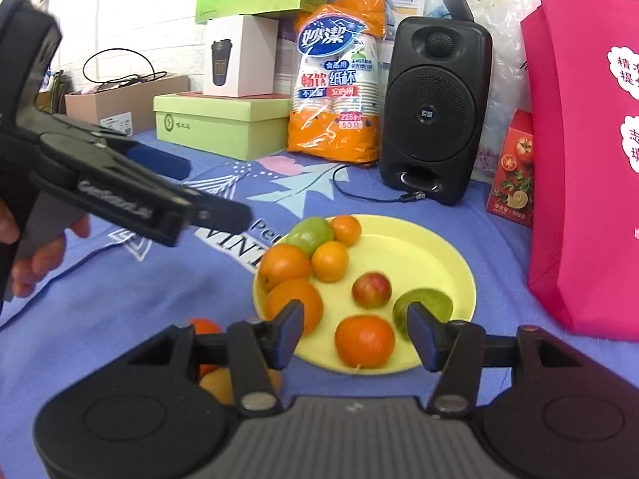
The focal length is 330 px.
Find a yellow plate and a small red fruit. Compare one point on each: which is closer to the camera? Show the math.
Yellow plate: at (421, 245), depth ≈ 32.1 cm
Small red fruit: at (371, 290), depth ≈ 24.7 cm
Compare the depths: 24.7 < 32.1
Closer to the camera: small red fruit
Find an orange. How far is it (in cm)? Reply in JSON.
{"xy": [365, 341], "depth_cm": 19.5}
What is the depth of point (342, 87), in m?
0.45
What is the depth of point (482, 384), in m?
0.19
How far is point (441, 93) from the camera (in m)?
0.35
